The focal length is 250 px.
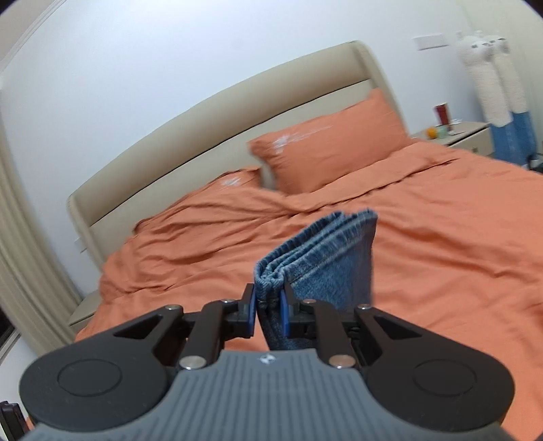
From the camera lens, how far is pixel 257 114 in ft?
3.624

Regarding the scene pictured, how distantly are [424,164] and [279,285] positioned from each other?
0.804m

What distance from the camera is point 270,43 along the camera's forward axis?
1045mm

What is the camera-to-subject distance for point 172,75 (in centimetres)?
106.1

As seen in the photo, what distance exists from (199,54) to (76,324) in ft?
5.672

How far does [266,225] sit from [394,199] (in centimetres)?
40.4

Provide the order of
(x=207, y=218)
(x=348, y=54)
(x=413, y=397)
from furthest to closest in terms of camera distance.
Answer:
(x=348, y=54) → (x=207, y=218) → (x=413, y=397)

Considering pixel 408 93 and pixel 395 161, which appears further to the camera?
pixel 408 93

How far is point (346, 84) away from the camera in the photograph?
1.080 meters

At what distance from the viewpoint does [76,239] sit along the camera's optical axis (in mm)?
1348

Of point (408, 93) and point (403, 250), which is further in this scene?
point (408, 93)

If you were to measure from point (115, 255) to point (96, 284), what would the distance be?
2.086 feet

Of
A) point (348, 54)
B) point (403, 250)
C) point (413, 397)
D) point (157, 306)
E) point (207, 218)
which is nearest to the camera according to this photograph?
point (413, 397)

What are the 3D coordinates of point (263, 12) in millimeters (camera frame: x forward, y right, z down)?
(986, -32, -1136)

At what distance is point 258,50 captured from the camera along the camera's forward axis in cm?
105.3

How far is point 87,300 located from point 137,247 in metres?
0.950

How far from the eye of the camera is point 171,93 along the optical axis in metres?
1.091

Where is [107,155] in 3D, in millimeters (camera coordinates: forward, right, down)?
(1168, -903, -402)

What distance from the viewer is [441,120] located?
1.069 meters

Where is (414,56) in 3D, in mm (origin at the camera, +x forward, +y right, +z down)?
(1083, 871, -1027)

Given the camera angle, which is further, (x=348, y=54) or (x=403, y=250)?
(x=348, y=54)

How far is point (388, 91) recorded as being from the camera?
1.040 m

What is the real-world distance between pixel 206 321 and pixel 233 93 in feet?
3.937
